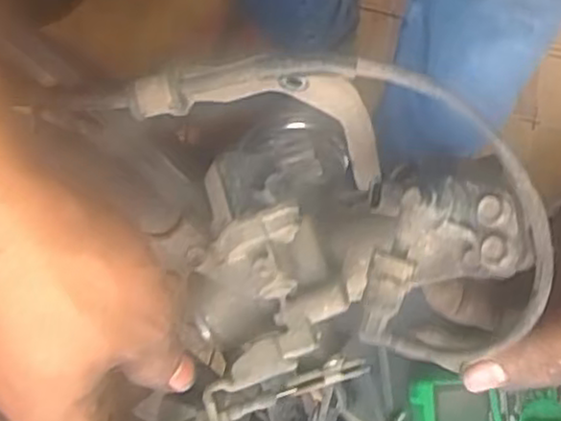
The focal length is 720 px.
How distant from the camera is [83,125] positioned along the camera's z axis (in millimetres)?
281

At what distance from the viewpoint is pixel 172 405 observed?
1.209 feet

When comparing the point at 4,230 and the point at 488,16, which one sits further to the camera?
the point at 488,16

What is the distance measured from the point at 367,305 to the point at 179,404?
0.151 metres

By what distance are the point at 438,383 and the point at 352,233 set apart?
8.37 inches

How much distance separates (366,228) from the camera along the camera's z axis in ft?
0.993

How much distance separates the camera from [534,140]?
2.935 feet

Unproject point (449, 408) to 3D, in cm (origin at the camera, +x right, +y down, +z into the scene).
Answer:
(11.2, 13.1, 47.0)

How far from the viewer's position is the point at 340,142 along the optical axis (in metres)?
0.847

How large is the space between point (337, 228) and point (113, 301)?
0.375 feet

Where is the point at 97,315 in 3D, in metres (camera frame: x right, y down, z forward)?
(-0.056, 0.032, 0.221)

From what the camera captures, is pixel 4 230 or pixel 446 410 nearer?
pixel 4 230

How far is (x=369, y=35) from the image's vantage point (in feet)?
3.180

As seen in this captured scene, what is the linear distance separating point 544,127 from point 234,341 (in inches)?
27.66

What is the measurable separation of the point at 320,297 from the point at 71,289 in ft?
0.348

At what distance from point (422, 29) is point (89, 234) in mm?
484

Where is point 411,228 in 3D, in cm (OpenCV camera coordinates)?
(4.8, 0.7, 26.1)

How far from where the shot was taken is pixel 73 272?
0.704 ft

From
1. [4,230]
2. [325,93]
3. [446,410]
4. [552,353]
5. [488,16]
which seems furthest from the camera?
[488,16]

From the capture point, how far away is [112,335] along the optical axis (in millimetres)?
225

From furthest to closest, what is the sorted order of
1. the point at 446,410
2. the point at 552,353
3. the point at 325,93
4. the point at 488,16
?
the point at 488,16
the point at 446,410
the point at 325,93
the point at 552,353

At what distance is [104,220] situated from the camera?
0.730ft

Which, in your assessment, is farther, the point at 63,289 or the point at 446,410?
the point at 446,410
